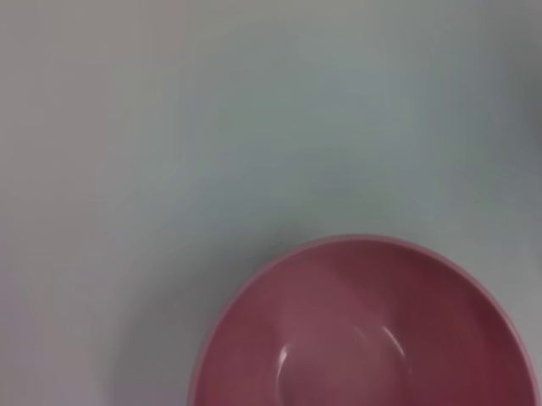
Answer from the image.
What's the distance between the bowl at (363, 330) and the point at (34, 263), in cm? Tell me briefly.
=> ~19.1 centimetres
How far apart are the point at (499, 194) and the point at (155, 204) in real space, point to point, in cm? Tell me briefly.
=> I get 20.4 centimetres.
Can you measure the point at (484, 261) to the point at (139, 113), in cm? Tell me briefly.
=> Around 22.3 centimetres, point to point.
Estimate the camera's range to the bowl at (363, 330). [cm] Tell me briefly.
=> Roughly 28.7 centimetres.
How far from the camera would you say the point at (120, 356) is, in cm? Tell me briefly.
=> Roughly 29.5 centimetres.
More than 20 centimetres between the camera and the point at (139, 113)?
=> Yes.
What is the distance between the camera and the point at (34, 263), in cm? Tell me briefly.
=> It's roughly 30.0 centimetres from the lens.
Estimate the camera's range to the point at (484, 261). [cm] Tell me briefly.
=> Estimated at 30.5 centimetres.
